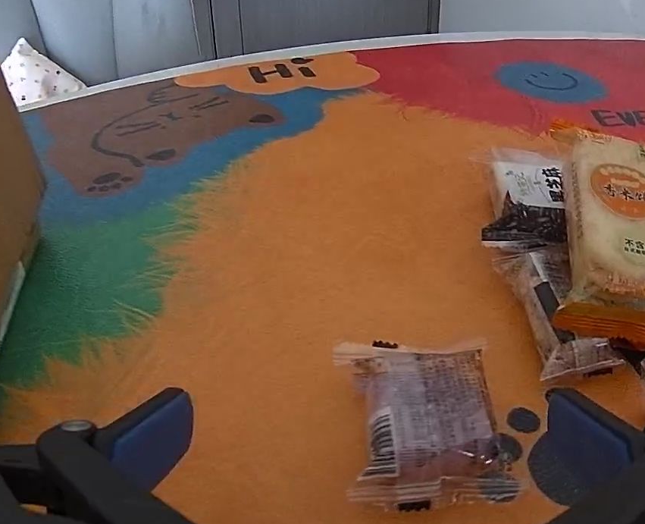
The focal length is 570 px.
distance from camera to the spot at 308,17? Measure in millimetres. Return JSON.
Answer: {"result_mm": 1811}
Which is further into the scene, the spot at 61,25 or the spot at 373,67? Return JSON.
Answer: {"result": "spot at 61,25"}
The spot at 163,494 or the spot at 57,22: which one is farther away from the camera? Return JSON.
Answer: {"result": "spot at 57,22"}
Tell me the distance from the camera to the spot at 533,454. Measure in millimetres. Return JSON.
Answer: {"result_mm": 170}
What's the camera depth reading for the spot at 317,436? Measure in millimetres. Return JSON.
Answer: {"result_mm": 183}
